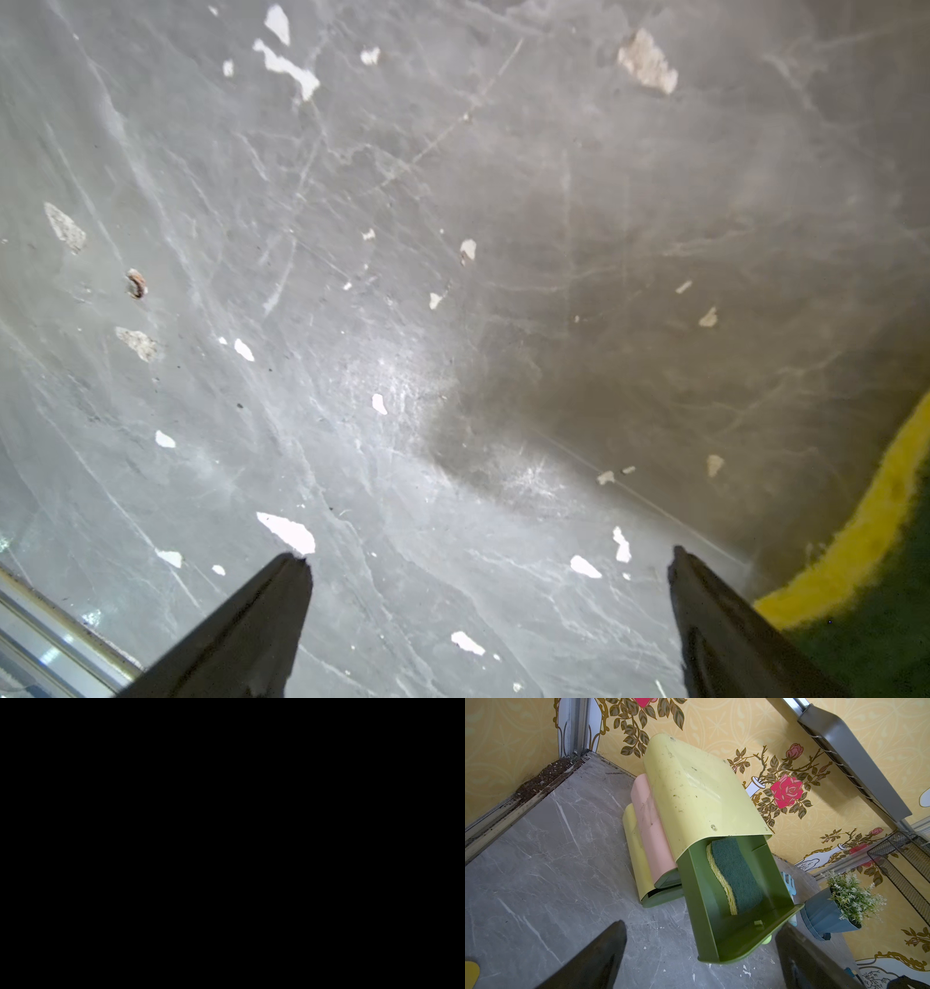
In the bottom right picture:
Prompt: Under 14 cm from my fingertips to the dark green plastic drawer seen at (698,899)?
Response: yes

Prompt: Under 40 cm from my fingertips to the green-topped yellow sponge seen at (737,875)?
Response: yes

